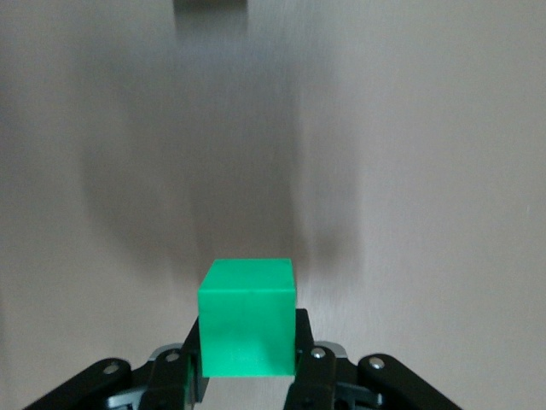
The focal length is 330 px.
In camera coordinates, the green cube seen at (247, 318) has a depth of 4.6 in.
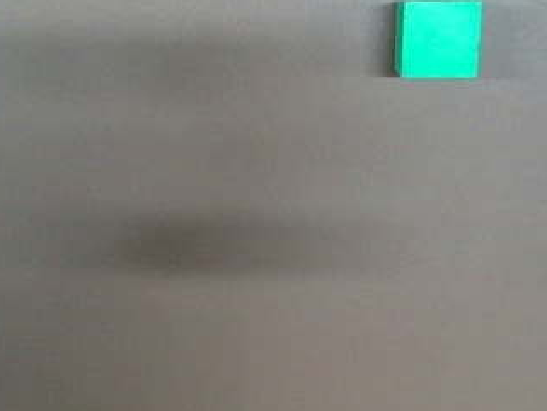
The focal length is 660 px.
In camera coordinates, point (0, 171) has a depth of 14.7 in.
